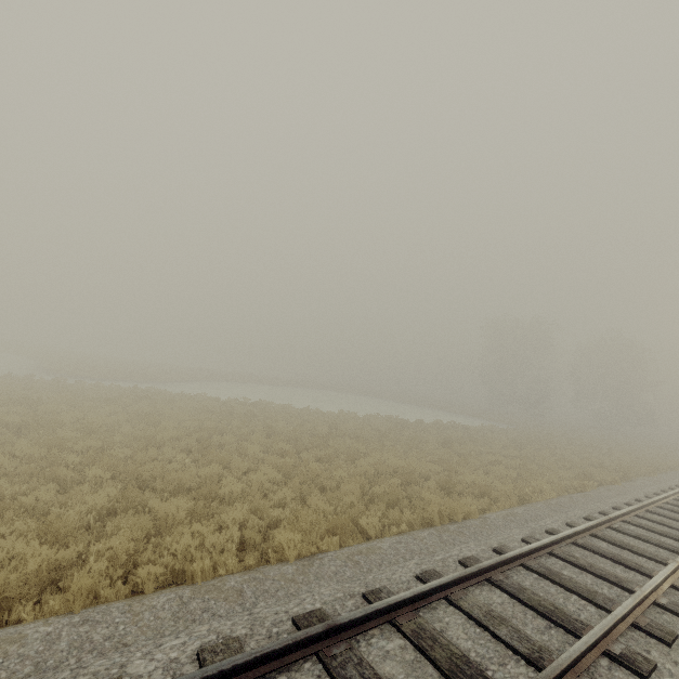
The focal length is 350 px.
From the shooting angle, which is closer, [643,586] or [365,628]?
[365,628]

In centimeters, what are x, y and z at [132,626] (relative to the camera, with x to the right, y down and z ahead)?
(-233, 326, 389)

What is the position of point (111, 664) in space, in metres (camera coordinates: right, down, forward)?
(-2.17, 3.10, 3.28)

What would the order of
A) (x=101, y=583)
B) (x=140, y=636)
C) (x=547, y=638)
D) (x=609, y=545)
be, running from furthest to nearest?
(x=609, y=545)
(x=101, y=583)
(x=547, y=638)
(x=140, y=636)

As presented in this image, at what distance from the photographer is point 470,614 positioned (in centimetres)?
456

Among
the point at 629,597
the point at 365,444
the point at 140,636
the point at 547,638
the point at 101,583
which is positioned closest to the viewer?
the point at 140,636

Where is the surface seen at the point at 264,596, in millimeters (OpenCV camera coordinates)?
(-1013, 3506, 4683)

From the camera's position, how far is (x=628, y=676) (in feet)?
13.0

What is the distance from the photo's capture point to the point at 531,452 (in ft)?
67.0

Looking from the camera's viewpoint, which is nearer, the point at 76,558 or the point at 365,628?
the point at 365,628

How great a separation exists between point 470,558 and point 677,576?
4010 mm

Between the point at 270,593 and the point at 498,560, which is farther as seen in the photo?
the point at 498,560

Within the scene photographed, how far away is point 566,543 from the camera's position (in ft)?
23.6

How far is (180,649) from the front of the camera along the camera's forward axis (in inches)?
138

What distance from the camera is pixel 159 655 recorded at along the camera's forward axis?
134 inches

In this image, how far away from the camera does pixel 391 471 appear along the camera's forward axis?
1170 cm

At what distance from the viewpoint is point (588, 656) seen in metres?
4.05

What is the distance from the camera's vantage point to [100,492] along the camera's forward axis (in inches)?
277
